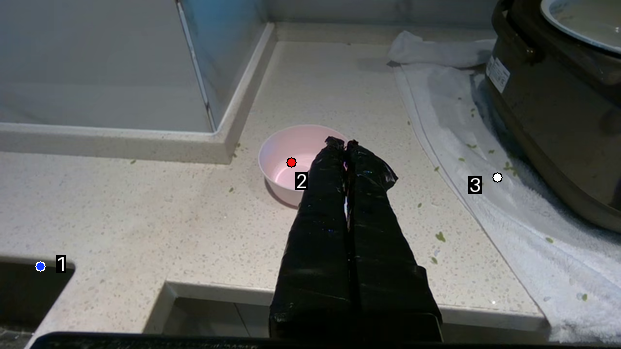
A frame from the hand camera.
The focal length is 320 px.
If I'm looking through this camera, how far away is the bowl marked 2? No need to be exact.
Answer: 16 inches
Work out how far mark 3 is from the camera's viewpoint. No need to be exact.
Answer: 15 inches
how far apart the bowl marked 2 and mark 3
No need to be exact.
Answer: 10 inches
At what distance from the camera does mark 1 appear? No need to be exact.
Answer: 13 inches
